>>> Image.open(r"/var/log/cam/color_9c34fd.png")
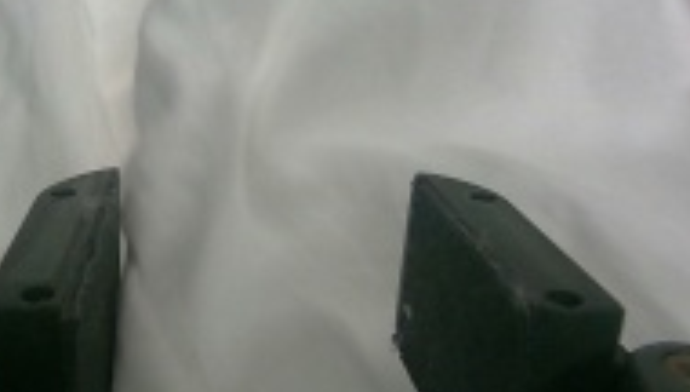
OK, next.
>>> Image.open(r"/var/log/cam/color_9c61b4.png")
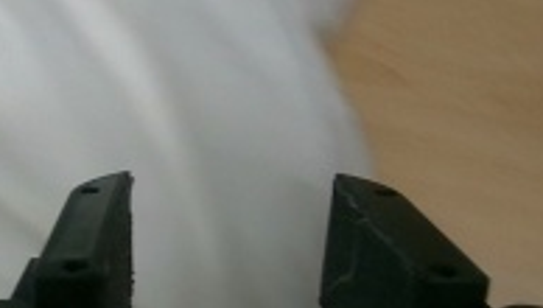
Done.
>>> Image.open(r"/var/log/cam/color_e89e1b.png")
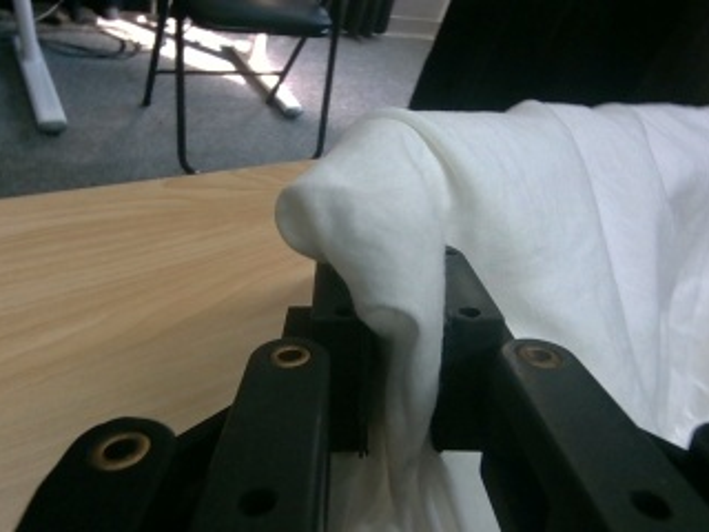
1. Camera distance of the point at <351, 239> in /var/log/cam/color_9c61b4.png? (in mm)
The camera is 96 mm from the point at <351, 239> in /var/log/cam/color_9c61b4.png.
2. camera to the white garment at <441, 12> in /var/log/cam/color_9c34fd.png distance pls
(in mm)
Close to 138 mm.
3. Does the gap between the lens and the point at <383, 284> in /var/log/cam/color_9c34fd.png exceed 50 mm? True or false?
true
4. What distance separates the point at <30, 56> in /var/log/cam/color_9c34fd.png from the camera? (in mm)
The point at <30, 56> in /var/log/cam/color_9c34fd.png sits about 123 mm away.
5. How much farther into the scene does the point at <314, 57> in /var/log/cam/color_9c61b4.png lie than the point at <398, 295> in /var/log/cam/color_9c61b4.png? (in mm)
The point at <314, 57> in /var/log/cam/color_9c61b4.png sits 120 mm further back.
